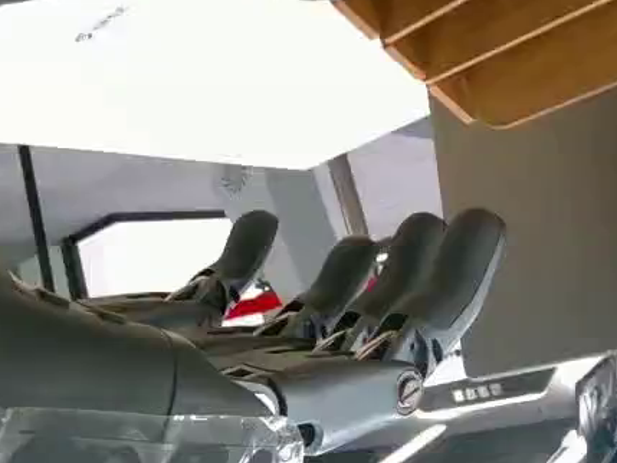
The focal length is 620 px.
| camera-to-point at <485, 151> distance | 347 millimeters. |
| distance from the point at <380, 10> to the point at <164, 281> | 3531 millimeters. |
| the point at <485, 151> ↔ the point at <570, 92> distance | 138 millimeters. |
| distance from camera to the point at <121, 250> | 3582 millimeters. |
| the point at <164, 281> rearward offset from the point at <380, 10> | 3417 millimeters. |
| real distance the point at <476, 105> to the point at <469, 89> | 7 millimeters. |
